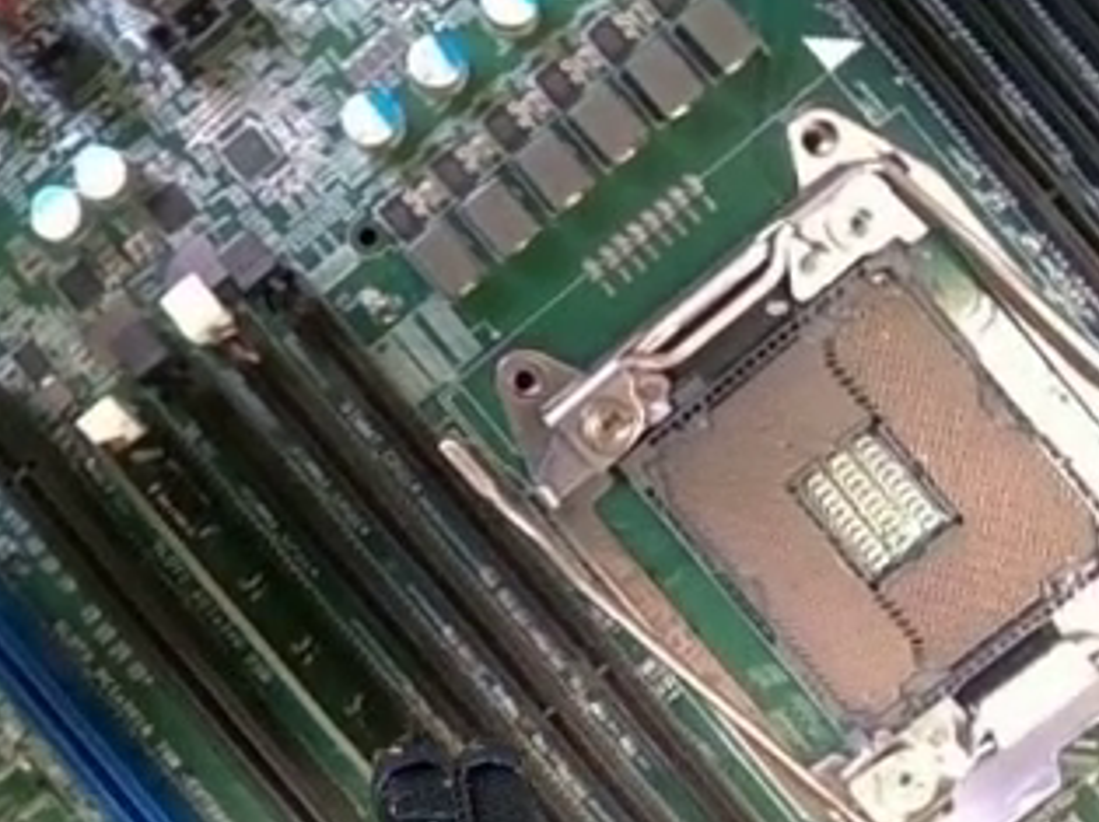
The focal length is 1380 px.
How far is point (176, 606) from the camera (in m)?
0.212
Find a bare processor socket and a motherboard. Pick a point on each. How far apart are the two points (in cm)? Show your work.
Bare processor socket: pixel (876, 505), depth ≈ 20.6 cm
Motherboard: pixel (285, 187), depth ≈ 21.3 cm
Difference in the image plane ≈ 10.1 cm
Depth difference = 21.3 - 20.6 = 0.7 cm
Straight-line distance = √(difference in the image plane² + depth difference²) = √(10.1² + 0.7²) = 10.1 cm
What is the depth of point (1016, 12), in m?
0.199
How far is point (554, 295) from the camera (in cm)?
21.0
